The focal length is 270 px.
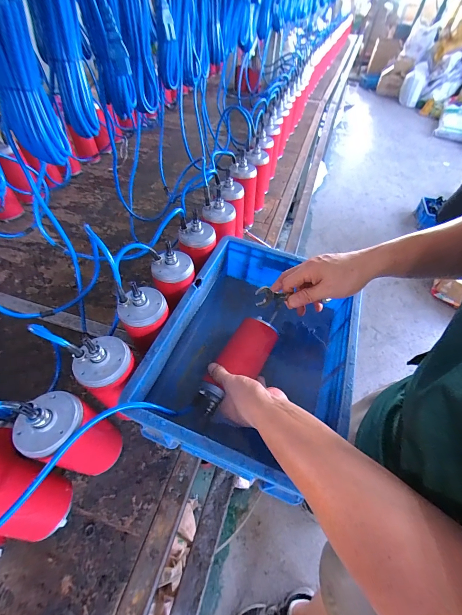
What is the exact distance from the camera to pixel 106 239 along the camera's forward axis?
79.5 centimetres

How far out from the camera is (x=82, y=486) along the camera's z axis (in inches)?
16.64

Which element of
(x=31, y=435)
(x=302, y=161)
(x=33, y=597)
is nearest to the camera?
(x=31, y=435)

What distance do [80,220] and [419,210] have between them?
2.392 metres

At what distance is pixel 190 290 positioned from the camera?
19.14 inches

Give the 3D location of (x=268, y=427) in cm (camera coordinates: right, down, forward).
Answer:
(4.4, 14.3, 32.3)

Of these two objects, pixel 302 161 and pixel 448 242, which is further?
pixel 302 161

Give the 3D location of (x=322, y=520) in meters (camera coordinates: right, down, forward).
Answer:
(0.081, 0.187, 0.238)

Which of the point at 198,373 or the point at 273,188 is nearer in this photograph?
the point at 198,373

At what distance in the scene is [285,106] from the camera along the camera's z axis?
1029 mm

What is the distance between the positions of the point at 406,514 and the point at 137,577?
1.187 ft

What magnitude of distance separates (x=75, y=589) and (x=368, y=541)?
39.1 centimetres

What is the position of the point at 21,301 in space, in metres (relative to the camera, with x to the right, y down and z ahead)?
(-0.493, -0.015, 0.638)

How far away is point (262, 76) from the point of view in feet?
4.389

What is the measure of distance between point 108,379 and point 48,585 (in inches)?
11.03

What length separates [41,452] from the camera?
0.987 feet

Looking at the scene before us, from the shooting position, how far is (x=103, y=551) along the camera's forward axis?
0.377 meters

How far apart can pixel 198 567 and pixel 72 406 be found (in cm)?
28.0

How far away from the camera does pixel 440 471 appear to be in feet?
0.763

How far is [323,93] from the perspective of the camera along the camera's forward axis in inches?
65.45

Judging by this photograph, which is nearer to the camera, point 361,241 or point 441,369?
point 441,369

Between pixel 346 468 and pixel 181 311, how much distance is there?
313 mm

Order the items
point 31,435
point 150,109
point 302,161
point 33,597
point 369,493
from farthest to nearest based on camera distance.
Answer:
point 302,161, point 150,109, point 33,597, point 31,435, point 369,493
